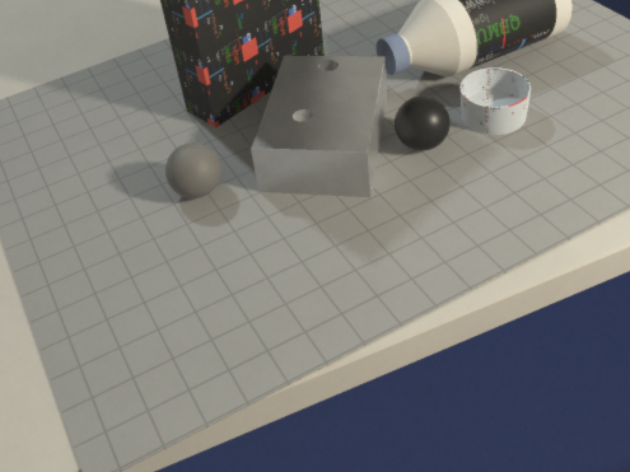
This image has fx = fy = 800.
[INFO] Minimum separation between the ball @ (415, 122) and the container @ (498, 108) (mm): 18 millimeters
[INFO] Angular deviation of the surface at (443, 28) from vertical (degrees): 38°
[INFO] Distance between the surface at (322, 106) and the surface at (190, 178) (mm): 109 millimeters
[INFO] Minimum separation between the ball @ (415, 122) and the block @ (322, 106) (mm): 12 millimeters
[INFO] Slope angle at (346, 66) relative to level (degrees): 0°
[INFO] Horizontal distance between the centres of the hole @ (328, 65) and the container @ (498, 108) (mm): 125 millimeters
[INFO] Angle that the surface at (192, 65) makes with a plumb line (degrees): 0°
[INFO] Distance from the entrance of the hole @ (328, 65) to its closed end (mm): 8 millimeters
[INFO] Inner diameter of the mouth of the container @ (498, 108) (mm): 48 millimeters
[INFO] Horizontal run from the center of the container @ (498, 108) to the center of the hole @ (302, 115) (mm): 146 millimeters
